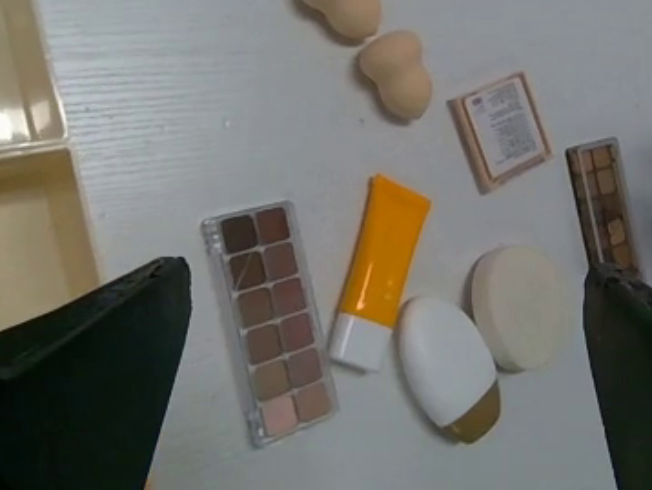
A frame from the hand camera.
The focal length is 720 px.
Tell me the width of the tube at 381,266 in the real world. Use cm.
3.7

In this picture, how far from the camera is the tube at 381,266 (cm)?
43.3

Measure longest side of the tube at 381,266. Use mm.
117

